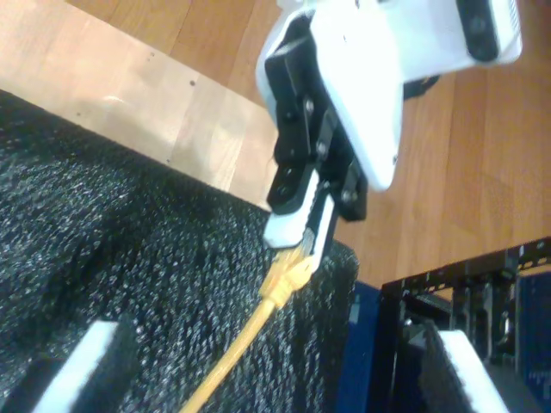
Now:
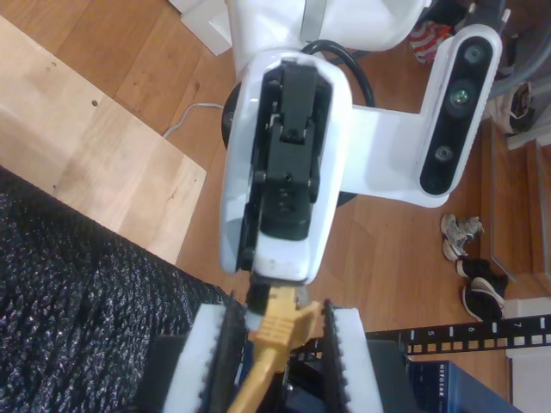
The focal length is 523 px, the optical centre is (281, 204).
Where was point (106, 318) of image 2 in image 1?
[221, 262]
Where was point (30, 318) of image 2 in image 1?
[157, 265]
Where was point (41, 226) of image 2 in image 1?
[156, 188]
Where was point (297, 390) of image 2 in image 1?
[418, 327]
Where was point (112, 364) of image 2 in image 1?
[232, 301]
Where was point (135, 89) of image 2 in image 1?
[243, 77]
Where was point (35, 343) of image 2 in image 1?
[164, 286]
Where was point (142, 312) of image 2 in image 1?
[252, 256]
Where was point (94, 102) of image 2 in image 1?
[192, 82]
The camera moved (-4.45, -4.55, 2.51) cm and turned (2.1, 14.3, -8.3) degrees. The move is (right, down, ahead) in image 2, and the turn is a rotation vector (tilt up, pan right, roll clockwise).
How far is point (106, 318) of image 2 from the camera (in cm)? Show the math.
Match in image 1: (221, 262)
Lens distortion: small
With the camera's turn undone = (221, 262) rotated by (-2.1, -14.3, 8.3) degrees = (72, 266)
Shift in y = 266 − 318 = -52 px
Pixels from centre = 266 − 204 = 62 px
Depth = (focal length × move down − pixels from centre × move ahead) ÷ shift = (523 × (-4.55) − 62 × 2.51) ÷ (-52) = (-2379.65 − 155.62) ÷ (-52) = -2535.27 ÷ (-52) = 48.8 cm
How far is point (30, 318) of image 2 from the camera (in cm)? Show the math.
Match in image 1: (157, 265)
Lens distortion: small
With the camera's turn undone = (157, 265) rotated by (-2.1, -14.3, 8.3) degrees = (-4, 261)
Shift in y = 261 − 318 = -57 px
Pixels from centre = 261 − 204 = 57 px
Depth = (focal length × move down − pixels from centre × move ahead) ÷ shift = (523 × (-4.55) − 57 × 2.51) ÷ (-57) = (-2379.65 − 143.07) ÷ (-57) = -2522.72 ÷ (-57) = 44.3 cm
